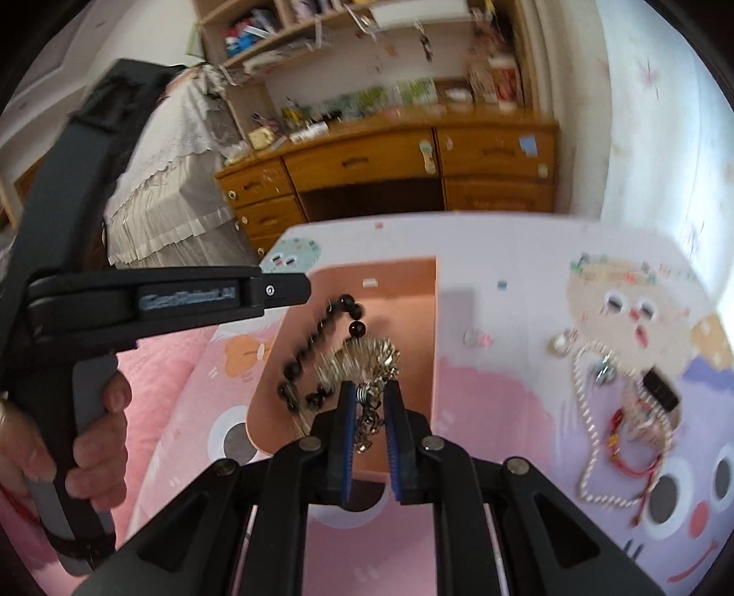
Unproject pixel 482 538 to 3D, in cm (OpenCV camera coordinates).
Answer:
(2.2, 4.4, 3.9)

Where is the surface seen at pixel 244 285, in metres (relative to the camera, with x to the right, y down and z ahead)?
(-0.040, -0.010, 0.084)

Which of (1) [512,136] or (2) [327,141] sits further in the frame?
(2) [327,141]

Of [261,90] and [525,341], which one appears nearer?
[525,341]

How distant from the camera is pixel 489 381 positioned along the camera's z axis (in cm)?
19.9

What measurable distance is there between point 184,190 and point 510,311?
47.67 inches

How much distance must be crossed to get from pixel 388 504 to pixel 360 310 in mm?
171

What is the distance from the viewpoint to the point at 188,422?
241 millimetres

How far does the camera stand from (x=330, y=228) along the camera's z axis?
0.418 meters

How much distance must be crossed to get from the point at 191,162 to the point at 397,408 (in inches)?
50.18

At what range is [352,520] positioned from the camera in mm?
155

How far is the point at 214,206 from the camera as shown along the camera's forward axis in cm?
102.0

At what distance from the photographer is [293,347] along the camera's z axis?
0.787 feet

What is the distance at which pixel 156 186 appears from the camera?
95.1 cm

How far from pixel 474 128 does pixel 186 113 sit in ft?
3.732

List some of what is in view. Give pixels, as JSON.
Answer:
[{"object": "gold hair comb", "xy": [367, 358]}]

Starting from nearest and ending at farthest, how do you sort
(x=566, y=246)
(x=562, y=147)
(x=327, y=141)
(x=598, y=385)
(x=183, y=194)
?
(x=598, y=385), (x=566, y=246), (x=562, y=147), (x=327, y=141), (x=183, y=194)

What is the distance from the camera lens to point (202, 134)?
2.806 ft
